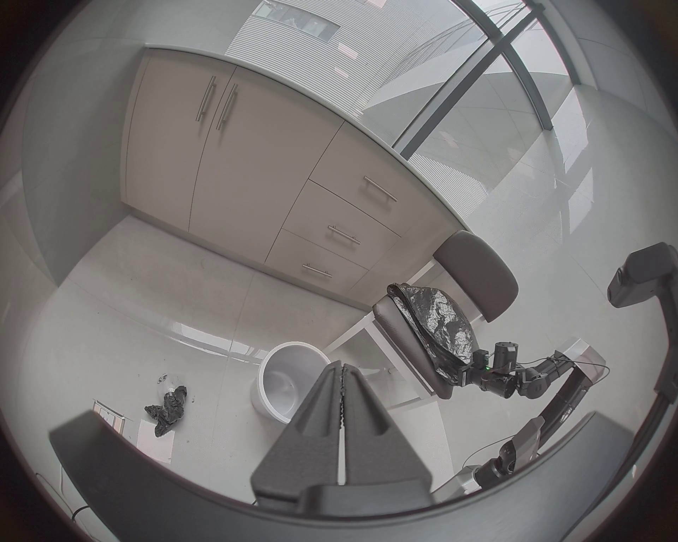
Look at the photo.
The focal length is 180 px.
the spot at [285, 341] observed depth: 74.5 centimeters
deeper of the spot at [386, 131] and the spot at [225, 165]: the spot at [386, 131]
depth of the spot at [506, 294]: 57.0 centimeters
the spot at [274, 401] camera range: 54.9 centimeters
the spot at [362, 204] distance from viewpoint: 64.3 centimeters
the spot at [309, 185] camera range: 58.1 centimeters
